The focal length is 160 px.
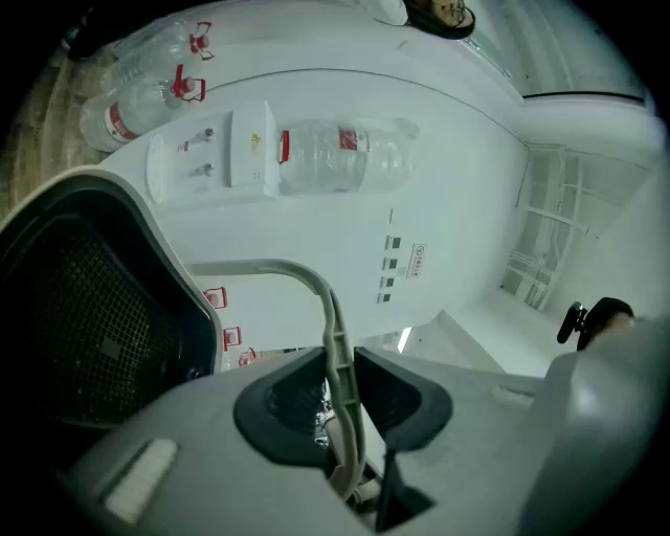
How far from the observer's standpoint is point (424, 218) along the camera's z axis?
0.853 meters

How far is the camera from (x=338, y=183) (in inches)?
20.30

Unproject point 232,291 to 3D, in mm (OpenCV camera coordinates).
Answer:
(-589, 132, 780)

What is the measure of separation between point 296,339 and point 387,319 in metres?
0.691

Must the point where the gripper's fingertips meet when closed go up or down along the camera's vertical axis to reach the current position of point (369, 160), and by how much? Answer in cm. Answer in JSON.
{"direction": "up", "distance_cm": 39.6}

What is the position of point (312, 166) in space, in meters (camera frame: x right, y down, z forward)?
(-0.082, -0.317, 0.444)

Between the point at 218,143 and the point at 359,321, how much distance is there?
46.09 inches

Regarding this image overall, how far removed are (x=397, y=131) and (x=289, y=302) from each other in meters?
0.943

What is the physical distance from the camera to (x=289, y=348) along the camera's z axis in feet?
3.448

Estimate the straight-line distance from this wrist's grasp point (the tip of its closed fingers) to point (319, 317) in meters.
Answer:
0.935

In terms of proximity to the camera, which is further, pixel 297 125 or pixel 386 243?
pixel 386 243

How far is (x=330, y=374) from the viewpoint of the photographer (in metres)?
0.098

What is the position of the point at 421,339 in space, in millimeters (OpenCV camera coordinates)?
(988, 862, 1673)

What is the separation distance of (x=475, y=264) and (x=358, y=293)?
1142 millimetres

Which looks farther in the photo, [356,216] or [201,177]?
[356,216]

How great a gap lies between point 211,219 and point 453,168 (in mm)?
1358

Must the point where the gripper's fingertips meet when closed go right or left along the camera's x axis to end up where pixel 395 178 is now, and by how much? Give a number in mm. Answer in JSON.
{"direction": "right", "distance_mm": 193}

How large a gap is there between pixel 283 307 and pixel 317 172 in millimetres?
745

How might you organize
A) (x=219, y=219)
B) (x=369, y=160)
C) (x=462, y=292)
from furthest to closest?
1. (x=462, y=292)
2. (x=219, y=219)
3. (x=369, y=160)

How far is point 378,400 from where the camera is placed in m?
0.078

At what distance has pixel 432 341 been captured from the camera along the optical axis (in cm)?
155.0

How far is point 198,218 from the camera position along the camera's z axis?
0.592 m

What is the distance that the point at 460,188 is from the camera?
81.1 centimetres

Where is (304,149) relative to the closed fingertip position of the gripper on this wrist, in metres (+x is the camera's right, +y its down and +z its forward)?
(-0.111, -0.409, 0.292)

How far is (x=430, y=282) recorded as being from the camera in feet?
3.610

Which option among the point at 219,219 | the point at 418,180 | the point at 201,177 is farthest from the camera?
the point at 418,180
